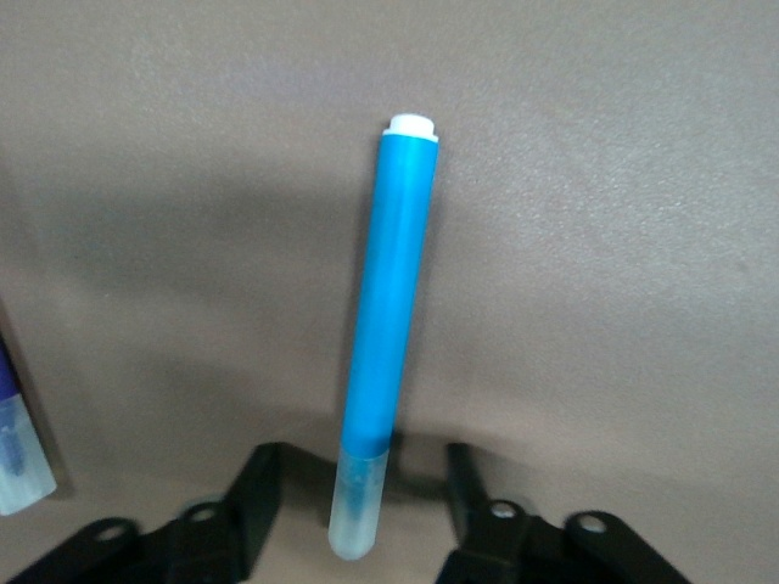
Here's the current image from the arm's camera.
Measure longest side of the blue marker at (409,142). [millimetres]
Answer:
136 millimetres.
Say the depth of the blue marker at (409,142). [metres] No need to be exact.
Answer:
0.12 metres.
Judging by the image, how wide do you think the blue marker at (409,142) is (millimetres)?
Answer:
15 millimetres.
